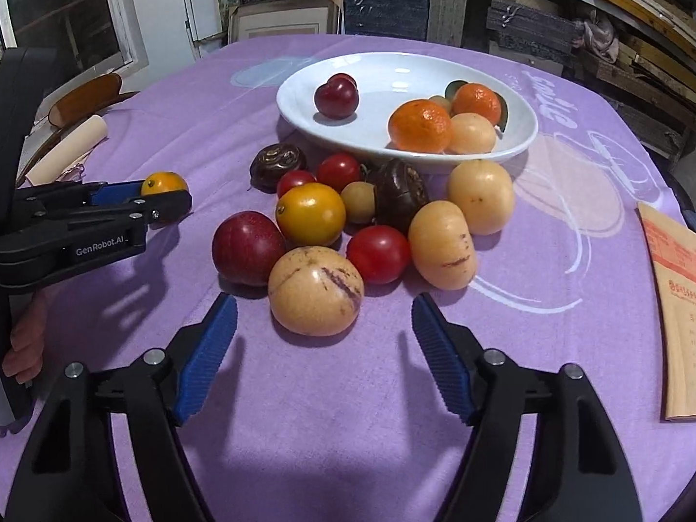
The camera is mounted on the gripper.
Query: How wide do my fingers need to spread to hold the pale speckled fruit near [315, 286]?
Result: Roughly 4.3 cm.
Query: Between the white oval plate and the pale speckled fruit near [315, 286], which is nearer the lens?
Result: Pretty sure it's the pale speckled fruit.
Query: The pale speckled fruit near [315, 286] and the white oval plate near [388, 78]: distance?
Result: Approximately 31.0 cm.
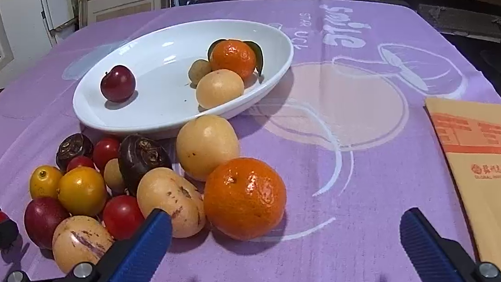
Query: How wide do my fingers need to spread to hold the mandarin near [245, 194]?
Result: Roughly 4.6 cm.
Query: Between the plate and the mandarin near [245, 194], which is nearer the lens?
Result: Pretty sure it's the mandarin.
Query: The pale yellow fruit near [207, 141] and the plate near [159, 59]: distance?
Result: Approximately 24.3 cm.
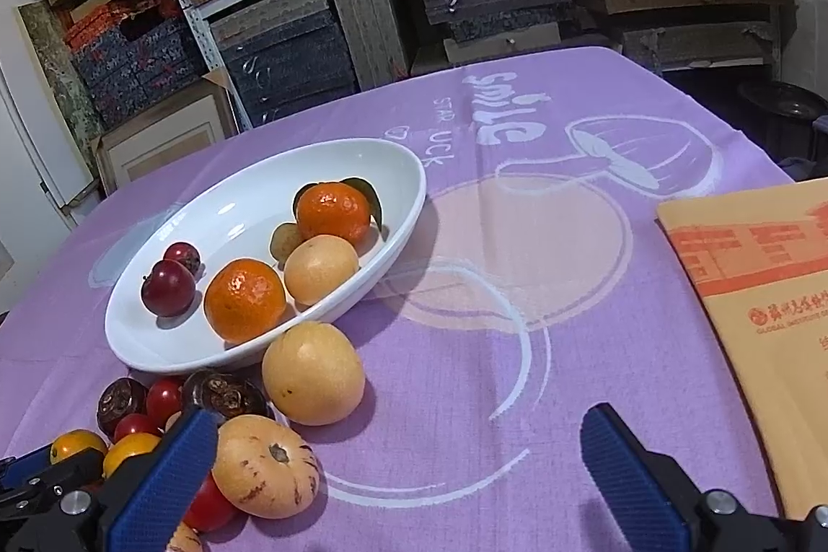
Query: Between the pale speckled fruit near [314, 375] and the white oval plate, which is nearer the lens?
Result: Pretty sure it's the pale speckled fruit.
Query: The white oval plate near [230, 222] and the pale speckled fruit near [314, 375]: distance?
Result: Approximately 25.3 cm.
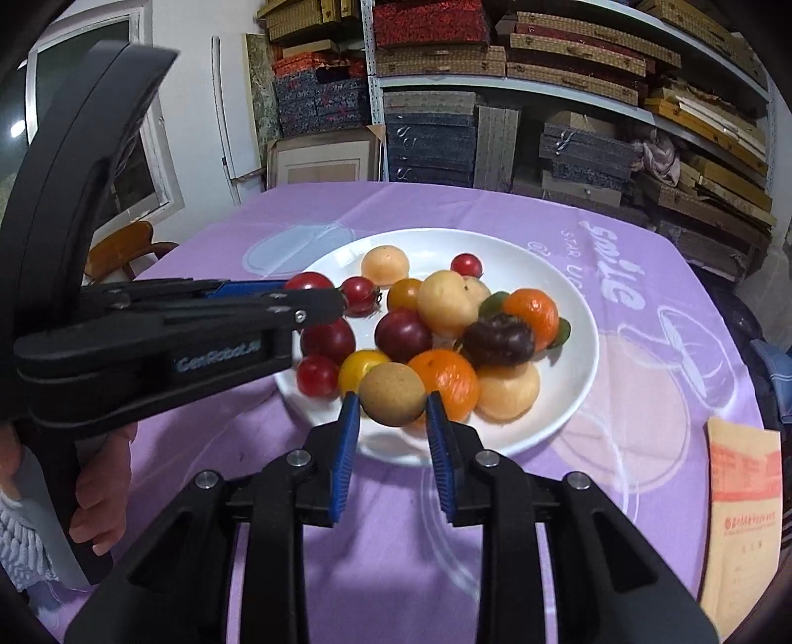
Query: Between the red tomato near [317, 372] and the white plate, which is nearer the lens?
Result: Pretty sure it's the red tomato.
Query: The small tan fruit near [386, 264] and the red tomato near [317, 372]: distance?
Result: Approximately 13.6 cm.
